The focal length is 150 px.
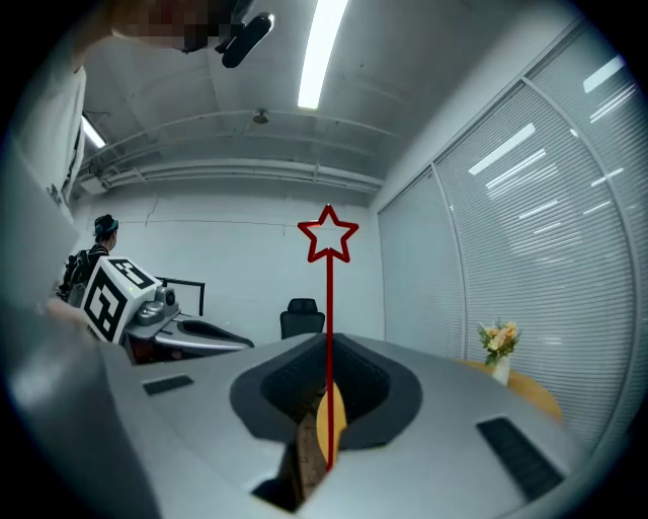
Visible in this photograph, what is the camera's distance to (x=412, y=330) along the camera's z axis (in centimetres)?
135.1

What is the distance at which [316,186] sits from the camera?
245.0 centimetres

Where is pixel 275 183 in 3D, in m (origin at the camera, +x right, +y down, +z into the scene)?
(-0.824, -1.221, 2.318)

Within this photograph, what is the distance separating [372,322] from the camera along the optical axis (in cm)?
200.8

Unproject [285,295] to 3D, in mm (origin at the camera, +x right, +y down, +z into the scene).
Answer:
(-534, 493, 1937)

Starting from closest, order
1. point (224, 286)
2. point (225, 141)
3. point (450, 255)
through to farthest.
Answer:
1. point (450, 255)
2. point (224, 286)
3. point (225, 141)

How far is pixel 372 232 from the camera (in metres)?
2.37

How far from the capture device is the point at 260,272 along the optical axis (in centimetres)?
195.2

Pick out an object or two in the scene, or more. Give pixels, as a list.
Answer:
- star stick (328,295)

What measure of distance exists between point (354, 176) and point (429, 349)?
216.7cm

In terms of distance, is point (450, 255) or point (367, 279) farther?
point (367, 279)

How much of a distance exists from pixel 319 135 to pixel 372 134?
2.850ft

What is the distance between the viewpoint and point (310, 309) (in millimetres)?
1725

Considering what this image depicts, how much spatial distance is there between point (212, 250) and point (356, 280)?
2.12 m

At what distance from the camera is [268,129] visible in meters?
1.91

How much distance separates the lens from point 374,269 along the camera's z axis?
2.23m

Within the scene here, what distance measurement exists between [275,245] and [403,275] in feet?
5.51
